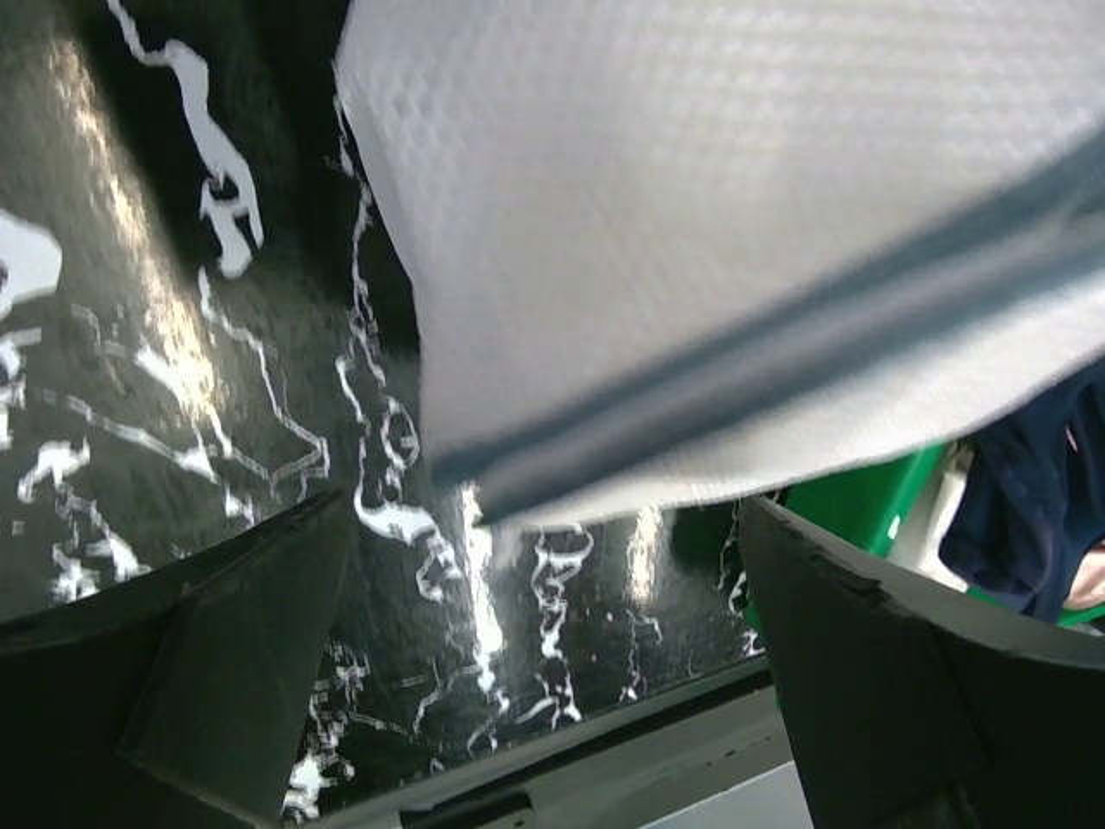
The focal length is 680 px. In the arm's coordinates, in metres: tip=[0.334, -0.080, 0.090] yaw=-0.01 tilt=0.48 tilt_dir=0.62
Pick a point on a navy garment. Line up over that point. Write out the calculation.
Navy garment: pixel (1029, 517)
Spot straight below the gripper: (450, 349)
Offset right in the picture ~ 0.184 m
Offset up in the picture ~ -0.058 m
Picture right, in the arm's axes = (cos(yaw), sin(yaw)) = (cos(-0.01), sin(-0.01)) = (1.000, -0.010)
Picture up, in the arm's axes = (-sin(yaw), cos(yaw)) = (0.010, 1.000)
Move = offset right * picture right + offset up * picture up = 0.184 * (1.000, -0.010) + (-0.058) * (0.010, 1.000) = (0.183, -0.060) m
New position = tip + move = (0.334, -0.080) + (0.183, -0.060) = (0.517, -0.140) m
Length of the move = sqrt(0.183**2 + (-0.060)**2) = 0.193 m
Lined up to begin with (within 0.02 m)? 0.193 >= 0.02, so no
